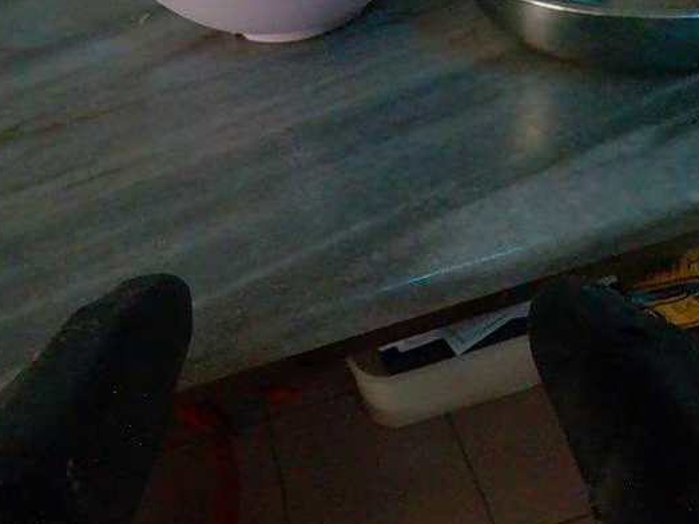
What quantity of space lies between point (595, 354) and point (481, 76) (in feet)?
0.41

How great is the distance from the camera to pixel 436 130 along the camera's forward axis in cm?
16.6

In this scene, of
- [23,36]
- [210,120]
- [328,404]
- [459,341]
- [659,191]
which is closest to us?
[659,191]

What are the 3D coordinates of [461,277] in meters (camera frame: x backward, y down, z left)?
(-0.136, 0.004, -0.028)

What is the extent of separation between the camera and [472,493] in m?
0.73

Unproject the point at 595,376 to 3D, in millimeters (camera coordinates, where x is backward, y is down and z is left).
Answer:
(-79, 17, -35)

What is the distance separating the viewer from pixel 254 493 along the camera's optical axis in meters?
0.77

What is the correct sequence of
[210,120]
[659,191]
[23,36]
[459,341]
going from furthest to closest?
[459,341] > [23,36] > [210,120] > [659,191]

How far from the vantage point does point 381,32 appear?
8.03 inches

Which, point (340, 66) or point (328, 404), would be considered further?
point (328, 404)

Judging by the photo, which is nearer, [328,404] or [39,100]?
[39,100]

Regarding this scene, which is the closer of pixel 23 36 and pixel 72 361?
pixel 72 361

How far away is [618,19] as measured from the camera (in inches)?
5.84

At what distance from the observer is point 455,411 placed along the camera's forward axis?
792 mm

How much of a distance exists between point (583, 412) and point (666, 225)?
3.07 inches

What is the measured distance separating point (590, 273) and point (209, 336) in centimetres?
9.9

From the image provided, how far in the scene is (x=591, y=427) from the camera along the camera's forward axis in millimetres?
79

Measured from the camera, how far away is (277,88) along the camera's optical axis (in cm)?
19.2

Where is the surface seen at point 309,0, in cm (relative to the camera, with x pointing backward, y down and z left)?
(-18.1, -8.6, 1.3)

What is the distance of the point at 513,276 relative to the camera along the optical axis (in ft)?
0.45

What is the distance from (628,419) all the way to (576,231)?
0.07 m

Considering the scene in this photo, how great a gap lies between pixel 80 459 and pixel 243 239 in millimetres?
95

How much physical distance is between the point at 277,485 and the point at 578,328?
770mm
